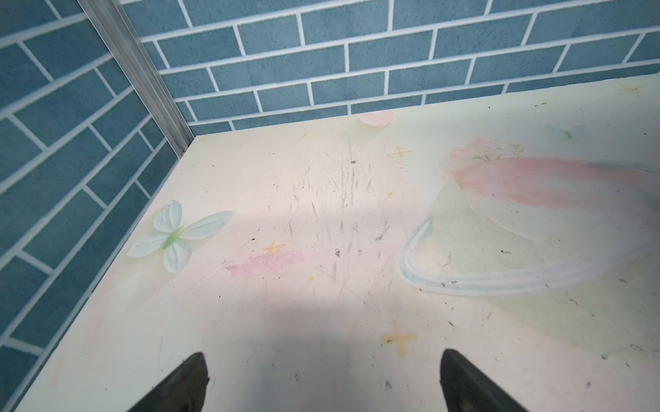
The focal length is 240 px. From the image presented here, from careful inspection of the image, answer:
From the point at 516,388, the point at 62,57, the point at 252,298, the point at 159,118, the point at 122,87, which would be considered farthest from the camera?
the point at 159,118

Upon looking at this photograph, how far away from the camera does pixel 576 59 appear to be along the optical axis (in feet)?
1.25

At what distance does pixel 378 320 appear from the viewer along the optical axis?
6.91 inches

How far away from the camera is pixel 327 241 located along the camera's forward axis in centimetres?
23.3

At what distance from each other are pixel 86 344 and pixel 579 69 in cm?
69.1

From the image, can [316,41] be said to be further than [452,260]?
Yes

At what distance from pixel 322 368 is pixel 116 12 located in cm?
49.3

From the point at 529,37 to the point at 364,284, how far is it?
16.29 inches

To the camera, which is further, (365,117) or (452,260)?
(365,117)

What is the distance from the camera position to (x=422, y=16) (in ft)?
1.14

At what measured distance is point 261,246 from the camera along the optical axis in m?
0.24

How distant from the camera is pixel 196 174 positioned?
347 millimetres

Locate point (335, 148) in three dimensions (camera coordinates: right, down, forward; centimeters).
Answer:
(0.6, -7.4, 34.4)

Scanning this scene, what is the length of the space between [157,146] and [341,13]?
357 millimetres

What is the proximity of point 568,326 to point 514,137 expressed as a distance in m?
0.22

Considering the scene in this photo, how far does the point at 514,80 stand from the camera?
1.316ft

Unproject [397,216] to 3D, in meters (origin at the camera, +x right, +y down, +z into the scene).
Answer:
(0.068, 0.011, 0.245)

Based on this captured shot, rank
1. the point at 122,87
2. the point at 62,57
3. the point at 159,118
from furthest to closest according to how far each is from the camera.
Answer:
the point at 159,118
the point at 122,87
the point at 62,57

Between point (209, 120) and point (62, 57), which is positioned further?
point (209, 120)

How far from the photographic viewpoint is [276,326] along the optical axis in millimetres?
181

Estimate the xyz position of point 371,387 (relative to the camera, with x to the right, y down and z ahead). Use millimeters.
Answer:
(27, 110, 147)

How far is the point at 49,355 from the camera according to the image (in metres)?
0.23

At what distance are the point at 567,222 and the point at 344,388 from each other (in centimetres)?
23.3
